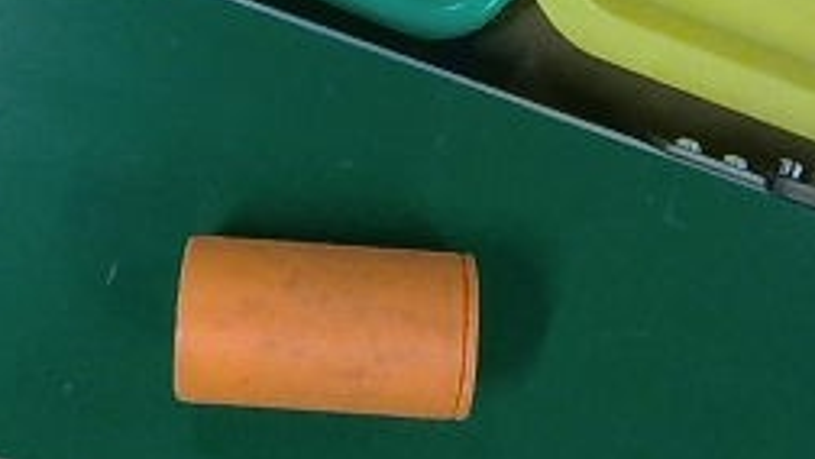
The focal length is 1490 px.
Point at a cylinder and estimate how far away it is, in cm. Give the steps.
Location: (286, 324)
Endpoints: (180, 317), (477, 338)
Apparent size = sqrt((477 - 180)^2 + (338 - 317)^2) = 298 px
Physical size ≈ 8.3 cm
Distance from the camera = focal length * physical size / apparent size = 1490 * 8.3 / 298 = 41.5 cm
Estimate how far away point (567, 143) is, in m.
0.44
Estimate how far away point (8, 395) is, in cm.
43.9
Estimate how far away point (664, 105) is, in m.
0.51
